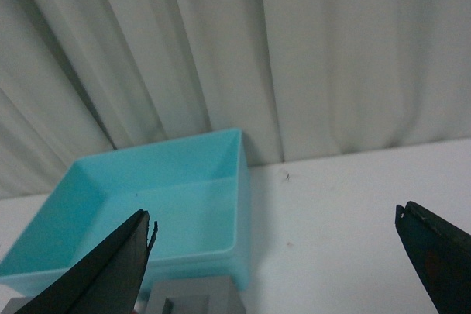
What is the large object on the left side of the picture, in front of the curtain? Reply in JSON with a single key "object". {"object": "light blue open bin"}
where's the box @ [221, 263] from the tool tip, lateral vertical and depth About 1.0 inches to the left, 8.7 inches down and 6.2 inches forward.
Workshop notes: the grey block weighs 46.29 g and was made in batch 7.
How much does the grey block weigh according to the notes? 46.29 g
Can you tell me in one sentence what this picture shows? A light blue open bin and a grey block with a square recess sit on a white surface in front of a pale curtain, with dark gripper fingers at either side.
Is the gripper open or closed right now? Open, fingers apart
How much space is there between your fingertips and the square-recess cube @ [194, 305]? About 11.0 inches.
